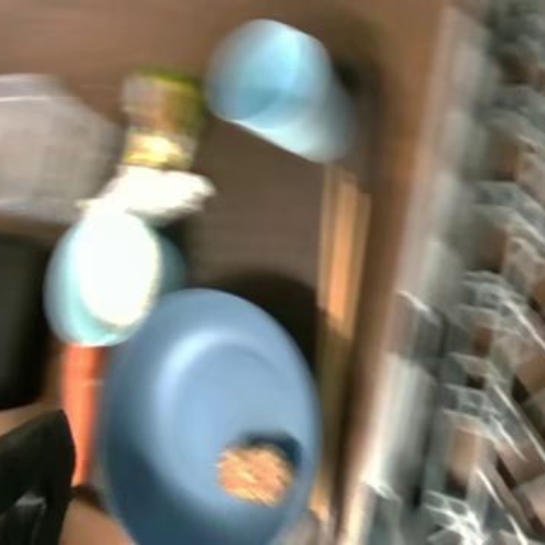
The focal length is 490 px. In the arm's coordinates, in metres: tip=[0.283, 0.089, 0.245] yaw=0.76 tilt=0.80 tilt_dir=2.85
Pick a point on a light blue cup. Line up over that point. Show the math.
Light blue cup: at (77, 327)
Going straight down, the gripper lands at: (497, 409)
Gap right in the picture ≈ -0.355 m
Gap up in the picture ≈ 0.065 m
Picture right, in the arm's axes = (cos(yaw), sin(yaw)) = (cos(0.76), sin(0.76)) = (0.725, 0.689)
Picture up, in the arm's axes = (-sin(yaw), cos(yaw)) = (-0.689, 0.725)
Move = gap right × picture right + gap up × picture up = -0.355 × (0.725, 0.689) + 0.065 × (-0.689, 0.725) = (-0.302, -0.197) m
Target = tip + move = (0.283, 0.089) + (-0.302, -0.197) = (-0.019, -0.108) m
Distance to move = √((-0.302)² + (-0.197)²) = 0.361 m
Lined up before moving (within 0.02 m)? 0.361 ≥ 0.02, so no
